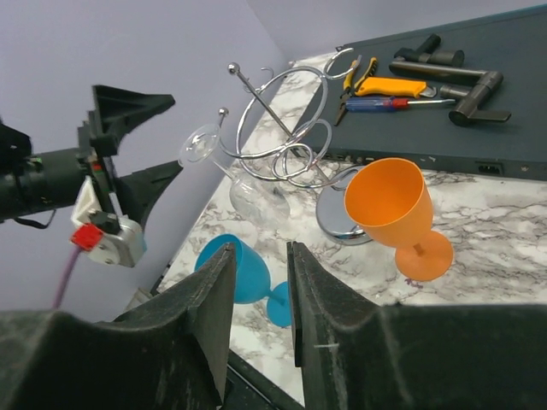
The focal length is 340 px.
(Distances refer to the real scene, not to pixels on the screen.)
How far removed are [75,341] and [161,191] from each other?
392mm

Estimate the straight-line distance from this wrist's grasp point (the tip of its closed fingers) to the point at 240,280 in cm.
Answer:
27.5

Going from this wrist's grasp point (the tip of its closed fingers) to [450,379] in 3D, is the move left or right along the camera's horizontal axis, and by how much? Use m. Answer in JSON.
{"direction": "right", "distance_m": 0.022}

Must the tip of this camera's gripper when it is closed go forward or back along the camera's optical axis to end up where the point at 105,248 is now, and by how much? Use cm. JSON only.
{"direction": "forward", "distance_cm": 12.7}

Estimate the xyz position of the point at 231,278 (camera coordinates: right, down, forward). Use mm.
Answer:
(-17, 26, 124)

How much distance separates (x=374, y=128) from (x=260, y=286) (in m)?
0.33

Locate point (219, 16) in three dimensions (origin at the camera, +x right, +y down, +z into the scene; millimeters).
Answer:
(-139, -468, 814)

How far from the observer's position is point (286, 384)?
0.47 meters

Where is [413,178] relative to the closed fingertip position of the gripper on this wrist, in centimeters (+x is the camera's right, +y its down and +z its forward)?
(15.2, -5.1, 20.7)

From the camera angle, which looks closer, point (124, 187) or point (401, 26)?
point (124, 187)

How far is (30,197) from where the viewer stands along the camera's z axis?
302mm

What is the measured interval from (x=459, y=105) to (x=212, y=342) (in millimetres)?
489

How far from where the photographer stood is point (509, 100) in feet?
1.47

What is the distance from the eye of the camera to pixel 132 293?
0.79 metres

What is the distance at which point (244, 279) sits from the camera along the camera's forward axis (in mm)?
415

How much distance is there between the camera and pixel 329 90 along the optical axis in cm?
69.5

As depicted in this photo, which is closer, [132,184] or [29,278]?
[132,184]

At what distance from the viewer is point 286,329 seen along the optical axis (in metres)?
0.52

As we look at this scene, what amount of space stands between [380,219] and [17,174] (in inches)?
14.80

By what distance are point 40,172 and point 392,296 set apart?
42.8 cm

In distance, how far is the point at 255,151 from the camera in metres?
0.82

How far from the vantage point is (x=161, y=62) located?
2.421 ft

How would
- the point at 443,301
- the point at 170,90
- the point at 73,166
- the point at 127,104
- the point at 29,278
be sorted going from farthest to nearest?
1. the point at 170,90
2. the point at 29,278
3. the point at 443,301
4. the point at 127,104
5. the point at 73,166

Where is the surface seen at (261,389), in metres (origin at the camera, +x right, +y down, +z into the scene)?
(-0.021, 0.269, 0.491)

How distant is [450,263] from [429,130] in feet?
0.66

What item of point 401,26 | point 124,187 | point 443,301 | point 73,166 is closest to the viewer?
point 73,166
